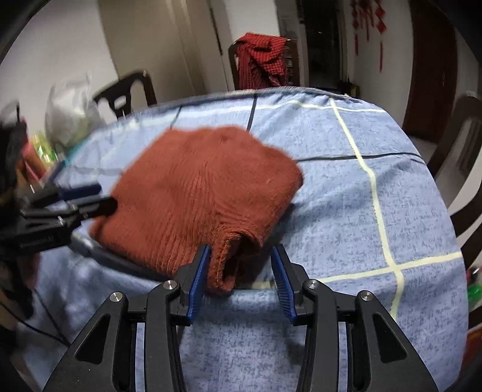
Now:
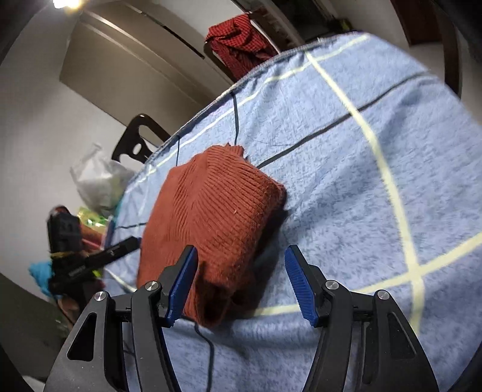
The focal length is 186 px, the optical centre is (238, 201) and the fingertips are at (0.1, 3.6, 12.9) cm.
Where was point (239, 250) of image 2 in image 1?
[273, 213]
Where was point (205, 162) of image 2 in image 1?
[221, 135]
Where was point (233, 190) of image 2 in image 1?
[262, 165]
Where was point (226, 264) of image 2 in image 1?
[261, 222]
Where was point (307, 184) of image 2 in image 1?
[315, 189]
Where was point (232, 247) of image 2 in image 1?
[267, 209]
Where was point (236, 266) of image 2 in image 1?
[268, 226]
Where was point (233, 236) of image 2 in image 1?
[268, 199]
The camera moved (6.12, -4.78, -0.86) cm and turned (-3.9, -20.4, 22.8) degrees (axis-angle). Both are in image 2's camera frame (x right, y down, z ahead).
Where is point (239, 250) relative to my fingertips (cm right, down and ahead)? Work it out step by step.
In image 1: (273, 213)
Lens distortion: small
With the camera's turn undone = (273, 213) rotated by (3.9, 20.4, -22.8) degrees = (348, 170)
Shift in x = 348 − 239 = 109 px
Pixels from centre = 348 − 238 = 110 px
Depth = (focal length × move right − pixels from centre × move ahead) / shift = (186 × 6.12 − 110 × (-0.86)) / 109 = (1138.32 − (-94.6)) / 109 = 1232.92 / 109 = 11.3 cm
Right of the camera = (x − centre x) × depth / focal length = (239 − 238) × 11.3 / 186 = 0.1 cm
Down from the camera = (y − centre y) × depth / focal length = (250 − 201) × 11.3 / 186 = 3.0 cm
From the fingertips = (right, down, depth) − fingertips = (0.1, 3.0, 11.3) − (0.1, 3.6, 12.9) = (0.0, -0.6, -1.6) cm
Between the fingers? yes
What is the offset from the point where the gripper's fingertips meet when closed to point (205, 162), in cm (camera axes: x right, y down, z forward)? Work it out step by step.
In image 1: (221, 135)
Lens distortion: small
With the camera's turn undone = (221, 135) rotated by (3.9, 20.4, -22.8) degrees = (259, 119)
Shift in x = 259 − 205 = 54 px
Pixels from centre = 259 − 238 = 21 px
Depth = (focal length × move right − pixels from centre × move ahead) / shift = (186 × 6.12 − 21 × (-0.86)) / 54 = (1138.32 − (-18.06)) / 54 = 1156.38 / 54 = 21.4 cm
Right of the camera ≈ -4.0 cm
Down from the camera ≈ -4.6 cm
From the fingertips = (right, down, depth) − fingertips = (-4.0, -4.6, 21.4) − (0.1, 3.6, 12.9) = (-4.1, -8.2, 8.5) cm
Between the fingers? no
